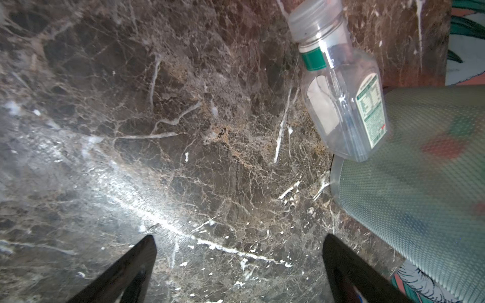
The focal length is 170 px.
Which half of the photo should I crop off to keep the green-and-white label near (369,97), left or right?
Left
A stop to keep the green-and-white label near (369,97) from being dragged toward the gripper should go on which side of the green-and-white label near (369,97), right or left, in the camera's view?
Left
